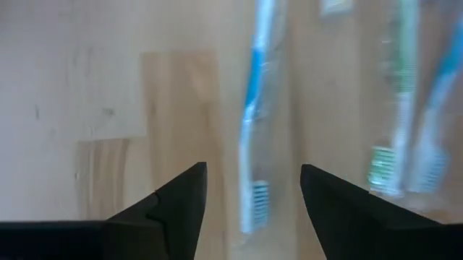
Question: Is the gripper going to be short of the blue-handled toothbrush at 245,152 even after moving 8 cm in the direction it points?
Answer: No.

